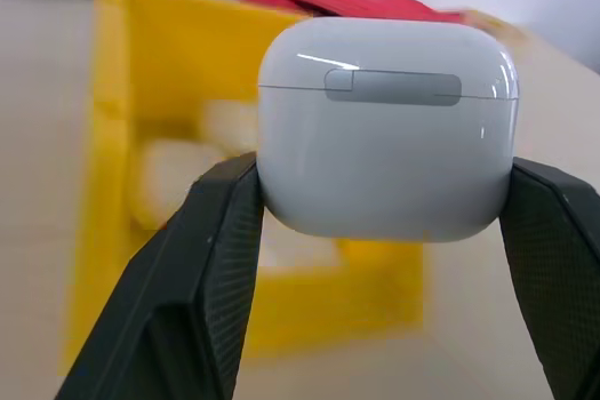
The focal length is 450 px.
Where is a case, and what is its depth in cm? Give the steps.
Pixel: (390, 126)
Opposite edges: (258, 123), (513, 136)
Size in the image = √((513 - 258)² + (136 - 123)²) = 255 px
Real size ≈ 4.9 cm
Distance = focal length · real size / size in the image = 450 · 4.9 / 255 = 8.6 cm
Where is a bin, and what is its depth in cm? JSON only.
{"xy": [110, 150], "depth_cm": 14.4}
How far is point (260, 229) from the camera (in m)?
0.094
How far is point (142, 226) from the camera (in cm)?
19.5
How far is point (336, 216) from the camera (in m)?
0.089
